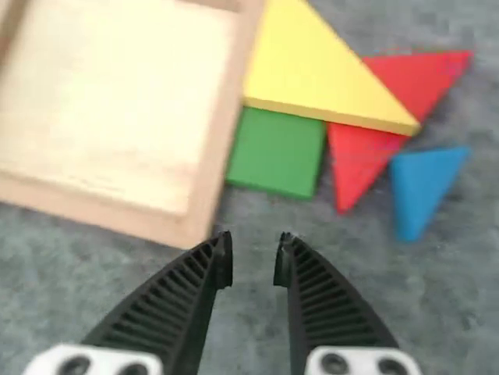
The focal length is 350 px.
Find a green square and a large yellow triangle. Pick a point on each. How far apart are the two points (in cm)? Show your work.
Green square: at (277, 151), depth ≈ 14.8 cm
Large yellow triangle: at (312, 66), depth ≈ 15.6 cm
Difference in the image plane ≈ 4.1 cm
Depth difference = 15.6 - 14.8 = 0.8 cm
Total distance = sqrt(difference in the image plane^2 + depth difference^2) = sqrt(4.1^2 + 0.8^2) = 4.2 cm
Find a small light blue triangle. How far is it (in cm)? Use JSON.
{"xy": [421, 183], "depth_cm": 14.1}
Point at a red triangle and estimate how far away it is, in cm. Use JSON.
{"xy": [417, 74], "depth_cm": 15.7}
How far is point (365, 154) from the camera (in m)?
0.147
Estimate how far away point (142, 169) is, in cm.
15.5
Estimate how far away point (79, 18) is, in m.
0.176
